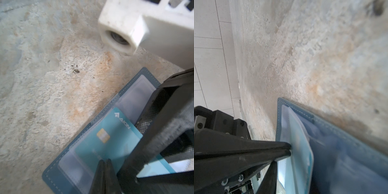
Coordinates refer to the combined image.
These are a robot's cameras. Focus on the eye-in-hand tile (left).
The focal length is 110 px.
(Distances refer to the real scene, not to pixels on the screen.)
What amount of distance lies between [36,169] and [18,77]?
0.267 feet

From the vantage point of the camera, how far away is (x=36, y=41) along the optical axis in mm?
125

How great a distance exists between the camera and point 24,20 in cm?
12.9

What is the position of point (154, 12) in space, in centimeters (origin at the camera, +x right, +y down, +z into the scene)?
(3.4, -4.7, 6.5)

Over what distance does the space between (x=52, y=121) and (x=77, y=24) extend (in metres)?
0.113

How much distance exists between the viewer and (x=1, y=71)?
0.110 meters

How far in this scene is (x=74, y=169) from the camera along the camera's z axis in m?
0.094

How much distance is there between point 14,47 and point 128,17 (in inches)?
4.48

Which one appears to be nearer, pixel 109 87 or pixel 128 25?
pixel 128 25

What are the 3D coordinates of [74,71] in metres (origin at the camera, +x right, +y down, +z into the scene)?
(-0.024, -0.026, 0.125)

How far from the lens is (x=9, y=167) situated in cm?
9.1

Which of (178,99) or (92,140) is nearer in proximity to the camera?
(178,99)

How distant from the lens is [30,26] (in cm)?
12.8

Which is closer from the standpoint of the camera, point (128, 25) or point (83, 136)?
point (128, 25)

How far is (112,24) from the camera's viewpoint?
0.238 ft

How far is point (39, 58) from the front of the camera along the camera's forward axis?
120mm

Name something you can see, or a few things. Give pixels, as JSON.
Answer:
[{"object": "teal credit card", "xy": [111, 134]}, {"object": "clear sleeve", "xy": [70, 159]}]

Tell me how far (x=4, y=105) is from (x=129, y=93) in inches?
4.88
